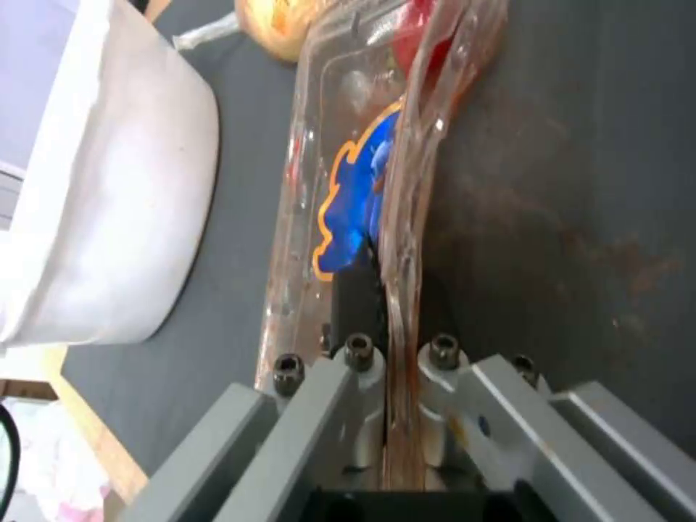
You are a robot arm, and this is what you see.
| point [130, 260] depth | 0.227m. |
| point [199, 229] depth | 0.258m. |
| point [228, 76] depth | 0.287m. |
